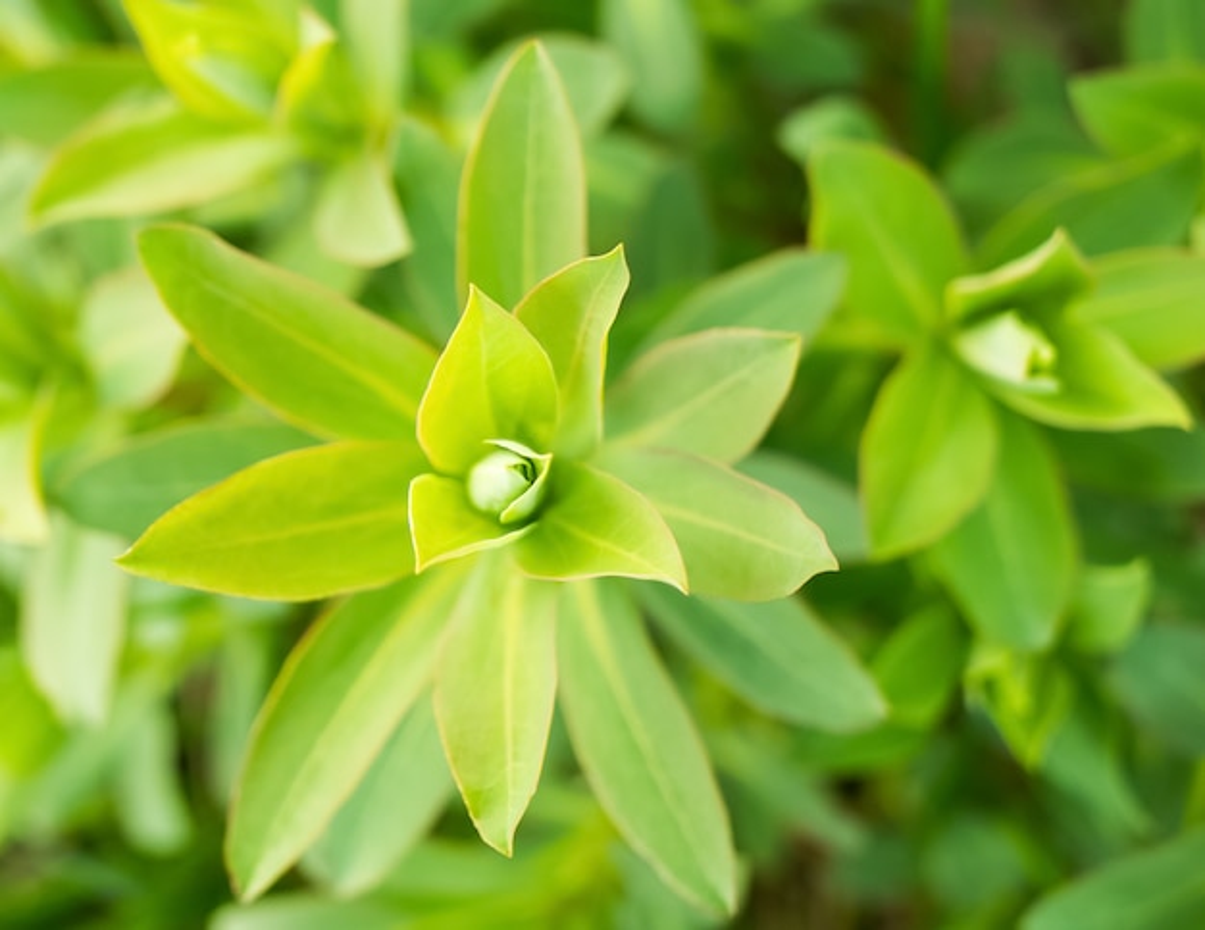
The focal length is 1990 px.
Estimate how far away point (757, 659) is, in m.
0.209
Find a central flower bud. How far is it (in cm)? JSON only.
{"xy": [509, 482], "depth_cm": 18.3}
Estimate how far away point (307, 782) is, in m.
0.190
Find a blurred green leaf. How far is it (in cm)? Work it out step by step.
Pixel: (772, 657)
Edge pixels: (641, 592), (884, 713)
Apparent size = √((884 - 641)² + (713 - 592)²) = 271 px
Real size ≈ 2.8 cm
Distance = focal length × real size / apparent size = 1990 × 2.8 / 271 = 20.6 cm
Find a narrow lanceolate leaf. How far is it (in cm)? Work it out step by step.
Pixel: (641, 748)
Edge pixels: (576, 586), (715, 909)
Apparent size = √((715 - 576)² + (909 - 586)²) = 352 px
Real size ≈ 3.5 cm
Distance = focal length × real size / apparent size = 1990 × 3.5 / 352 = 19.8 cm
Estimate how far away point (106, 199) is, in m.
0.217
